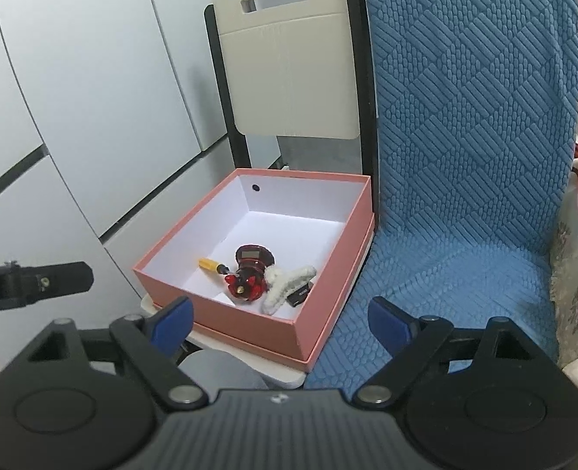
deeper object, the yellow-handled screwdriver at pixel [211, 265] vs the blue quilted chair at pixel [467, 173]	yellow-handled screwdriver
deeper object, the white fluffy clip at pixel [287, 286] vs the spot at pixel [116, 353]	white fluffy clip at pixel [287, 286]
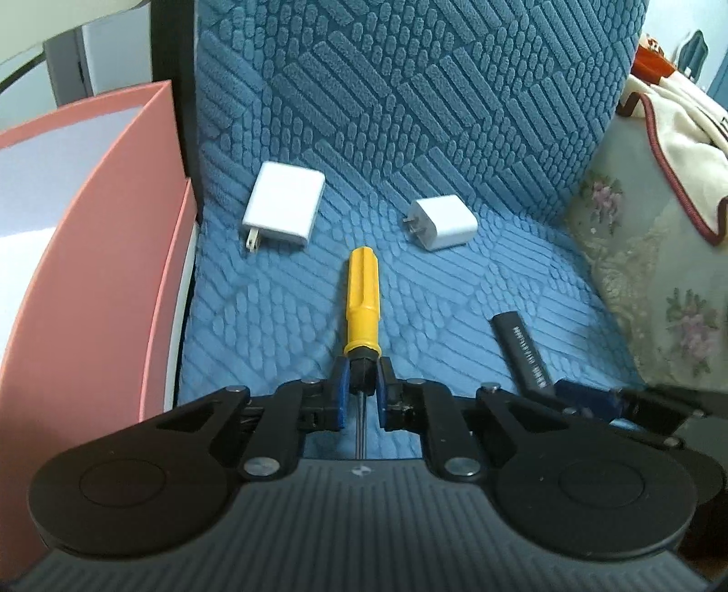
deeper object, the pink open box at pixel [96, 255] vs the blue backrest at pixel [410, 91]	blue backrest
deeper object, the blue textured seat at pixel [282, 319] vs the spot at pixel [186, 451]	blue textured seat at pixel [282, 319]
